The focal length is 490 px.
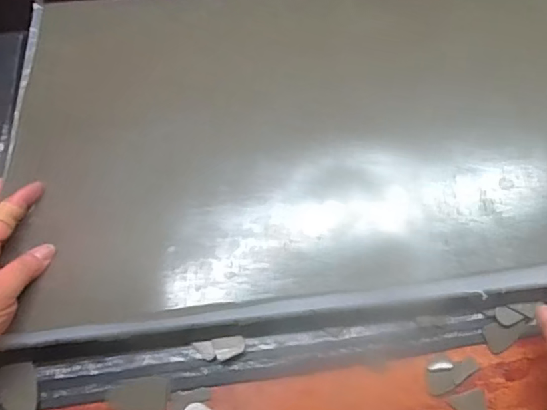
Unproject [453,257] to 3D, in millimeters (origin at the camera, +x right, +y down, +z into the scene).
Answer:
(151, 44, 391)

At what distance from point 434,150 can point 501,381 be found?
20.8cm

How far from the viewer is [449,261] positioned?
391 mm

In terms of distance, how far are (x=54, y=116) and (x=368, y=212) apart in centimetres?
30.3

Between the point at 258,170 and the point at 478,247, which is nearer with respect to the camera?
the point at 478,247

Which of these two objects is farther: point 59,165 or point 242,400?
point 59,165

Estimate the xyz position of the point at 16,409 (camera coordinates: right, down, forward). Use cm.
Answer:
(-19.7, 16.0, 43.7)

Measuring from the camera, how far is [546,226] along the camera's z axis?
390 mm

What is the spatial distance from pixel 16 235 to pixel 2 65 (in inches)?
8.07

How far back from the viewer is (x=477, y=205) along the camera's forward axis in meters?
0.41

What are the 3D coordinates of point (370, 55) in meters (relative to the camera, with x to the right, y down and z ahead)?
(0.105, -0.160, 0.503)

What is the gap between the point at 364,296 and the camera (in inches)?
15.67

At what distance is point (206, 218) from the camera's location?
43.1 centimetres

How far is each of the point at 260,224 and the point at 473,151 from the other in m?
0.21

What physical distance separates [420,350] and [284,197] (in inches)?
6.87

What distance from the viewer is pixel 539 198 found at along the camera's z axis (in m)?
0.40

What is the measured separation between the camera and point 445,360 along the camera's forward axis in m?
0.40

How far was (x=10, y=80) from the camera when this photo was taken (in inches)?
21.13

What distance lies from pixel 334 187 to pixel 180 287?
15.1cm

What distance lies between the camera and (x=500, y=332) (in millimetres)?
404
